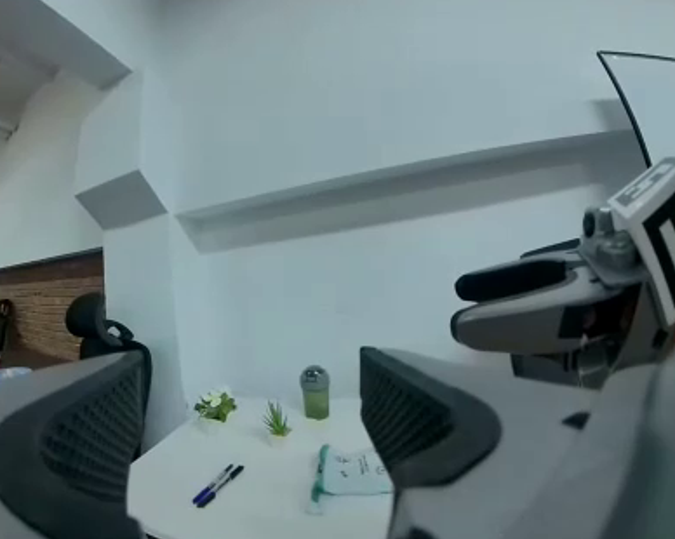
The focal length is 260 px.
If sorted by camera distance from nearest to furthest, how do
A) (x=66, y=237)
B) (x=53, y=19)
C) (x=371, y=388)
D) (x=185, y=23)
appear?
(x=371, y=388)
(x=53, y=19)
(x=185, y=23)
(x=66, y=237)

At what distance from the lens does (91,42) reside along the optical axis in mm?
451

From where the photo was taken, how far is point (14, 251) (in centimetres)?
98.4

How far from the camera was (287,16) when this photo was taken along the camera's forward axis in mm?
805

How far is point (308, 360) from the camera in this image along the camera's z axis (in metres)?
0.982

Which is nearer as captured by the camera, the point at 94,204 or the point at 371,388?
the point at 371,388

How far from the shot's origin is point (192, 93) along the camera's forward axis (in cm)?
83.6

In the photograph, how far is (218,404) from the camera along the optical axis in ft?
2.004

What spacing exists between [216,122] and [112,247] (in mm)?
713

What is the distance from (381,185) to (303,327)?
59.8cm

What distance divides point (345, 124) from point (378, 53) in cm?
32.9

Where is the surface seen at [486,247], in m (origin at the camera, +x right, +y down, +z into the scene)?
(0.533, -0.063, 0.940)

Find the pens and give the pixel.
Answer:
[216, 484]

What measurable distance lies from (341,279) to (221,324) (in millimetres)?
516

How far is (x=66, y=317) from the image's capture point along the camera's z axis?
636 mm

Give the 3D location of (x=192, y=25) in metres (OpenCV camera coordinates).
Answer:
(-0.650, -1.240, 0.834)

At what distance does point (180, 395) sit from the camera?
2.686ft

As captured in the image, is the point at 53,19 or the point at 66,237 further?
the point at 66,237

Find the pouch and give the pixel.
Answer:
(354, 473)
